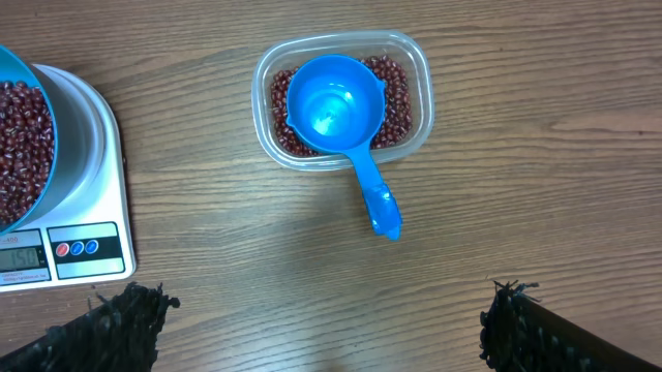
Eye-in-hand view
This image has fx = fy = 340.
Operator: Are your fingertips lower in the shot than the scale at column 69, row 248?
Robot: Yes.
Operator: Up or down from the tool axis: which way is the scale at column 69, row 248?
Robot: Go down.
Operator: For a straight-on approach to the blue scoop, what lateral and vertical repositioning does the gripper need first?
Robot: It needs 0.7 cm right and 0.8 cm up.
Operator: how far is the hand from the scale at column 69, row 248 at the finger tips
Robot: Around 35.7 cm to the scale.
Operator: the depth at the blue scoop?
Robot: 33.9 cm, roughly.
